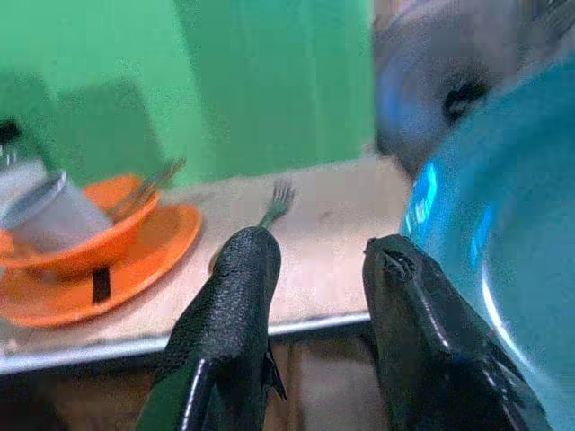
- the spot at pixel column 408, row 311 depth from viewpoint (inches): 2.7
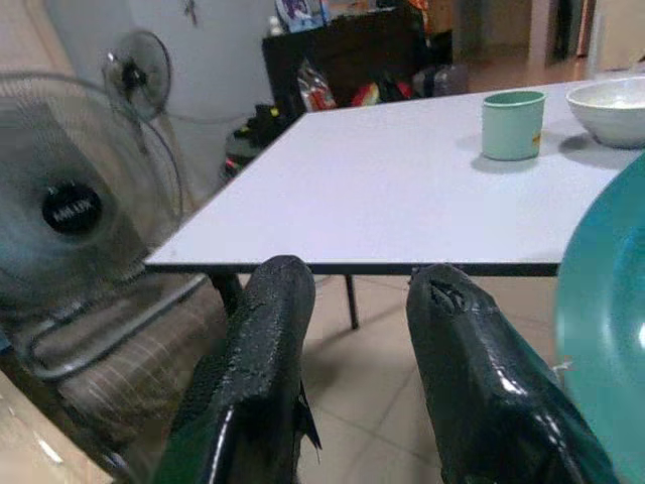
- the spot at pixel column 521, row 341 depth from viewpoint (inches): 2.6
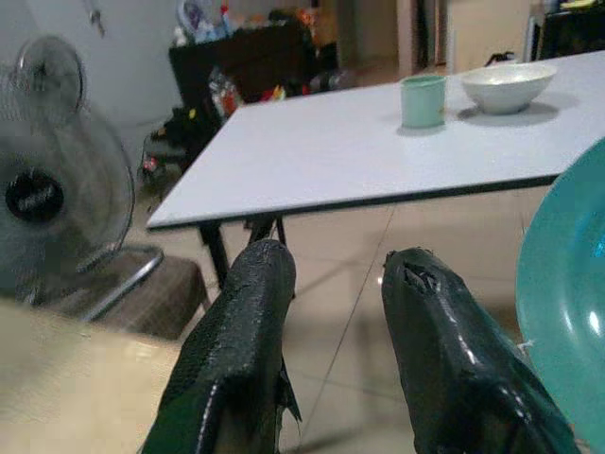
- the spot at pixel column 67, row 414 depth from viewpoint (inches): 11.3
